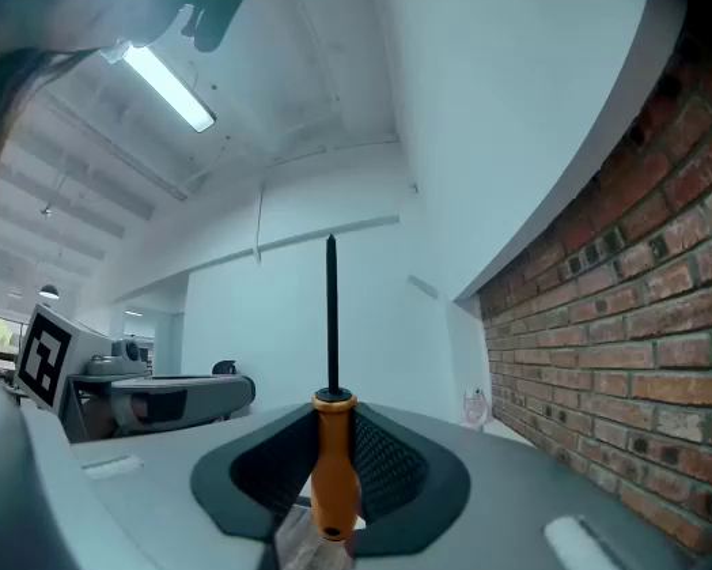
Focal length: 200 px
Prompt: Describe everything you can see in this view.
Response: My gripper is holding a screwdriver with an orange handle and a dark shaft that points upward. A brick wall runs along the right, with plain white walls ahead and a lit tube light on the ceiling. On the left there is a white panel with a black-and-white square marker, next to some grey equipment.

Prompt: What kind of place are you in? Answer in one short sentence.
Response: I am in an indoor room with white walls, a white beamed ceiling and a brick wall.

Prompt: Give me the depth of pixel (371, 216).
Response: It's 1.6m away.

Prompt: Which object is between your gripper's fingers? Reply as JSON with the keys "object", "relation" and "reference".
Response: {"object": "screwdriver", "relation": "between", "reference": "gripper fingers"}

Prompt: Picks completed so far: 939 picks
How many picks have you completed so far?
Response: 939 picks

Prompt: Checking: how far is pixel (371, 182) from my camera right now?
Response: About 1.7m.

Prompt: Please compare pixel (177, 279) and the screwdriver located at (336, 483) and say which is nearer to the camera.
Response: The closer one is the screwdriver located at (336, 483).

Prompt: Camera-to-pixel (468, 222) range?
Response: Roughly 0.8m.

